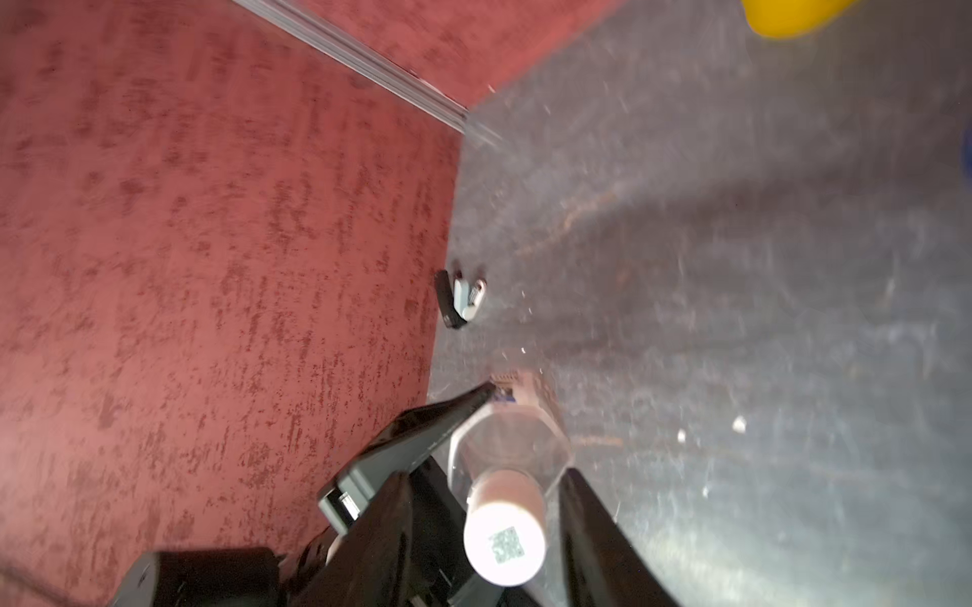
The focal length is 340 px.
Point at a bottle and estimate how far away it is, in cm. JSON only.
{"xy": [511, 456], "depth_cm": 15.3}
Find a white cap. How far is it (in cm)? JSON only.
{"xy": [504, 536], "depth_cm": 11.8}
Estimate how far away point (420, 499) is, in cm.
20.0
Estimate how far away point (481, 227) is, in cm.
61.7
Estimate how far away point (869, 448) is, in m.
0.23
